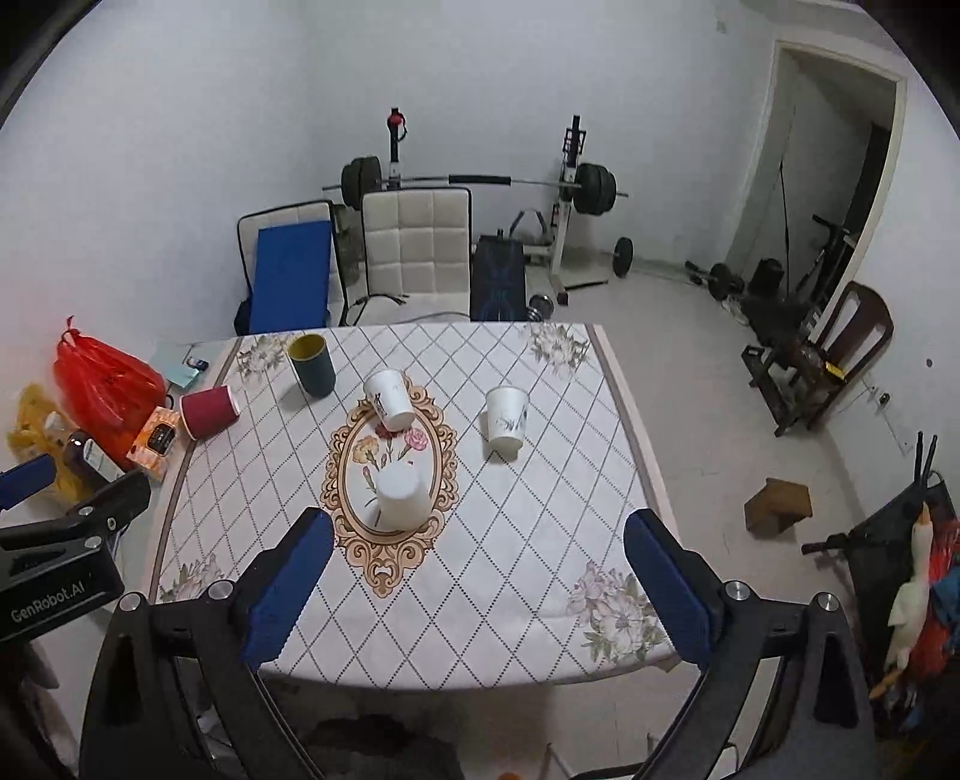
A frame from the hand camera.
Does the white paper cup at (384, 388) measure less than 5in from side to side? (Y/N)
Y.
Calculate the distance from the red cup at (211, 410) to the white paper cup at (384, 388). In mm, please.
Roughly 346mm.
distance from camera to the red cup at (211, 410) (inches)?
Roughly 21.9in.
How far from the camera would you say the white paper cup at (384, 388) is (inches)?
Roughly 23.3in.
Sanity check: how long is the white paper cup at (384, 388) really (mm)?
Roughly 107mm.
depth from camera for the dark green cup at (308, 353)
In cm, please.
Roughly 62.6cm.
